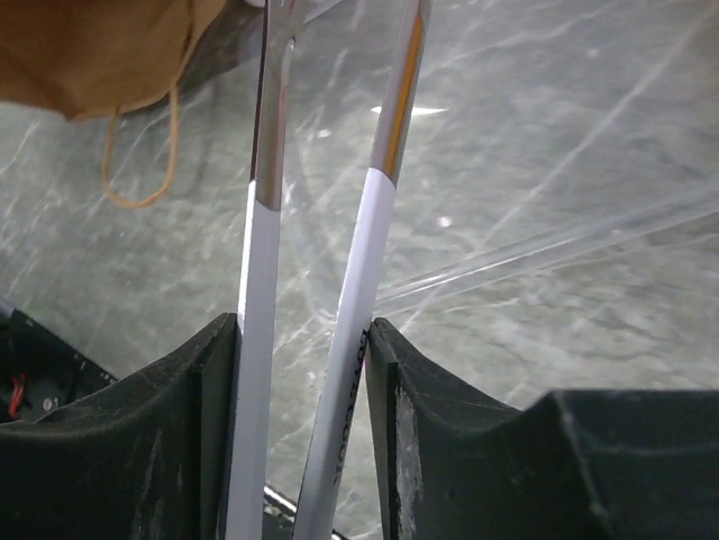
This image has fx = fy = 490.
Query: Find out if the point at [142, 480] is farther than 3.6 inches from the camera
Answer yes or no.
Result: No
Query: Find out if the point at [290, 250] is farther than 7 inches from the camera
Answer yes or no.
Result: Yes
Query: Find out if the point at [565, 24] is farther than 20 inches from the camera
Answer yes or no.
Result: No
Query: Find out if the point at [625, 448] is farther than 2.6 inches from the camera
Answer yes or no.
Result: No
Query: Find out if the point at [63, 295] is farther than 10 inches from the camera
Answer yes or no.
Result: Yes
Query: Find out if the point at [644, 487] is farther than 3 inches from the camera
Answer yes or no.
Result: No
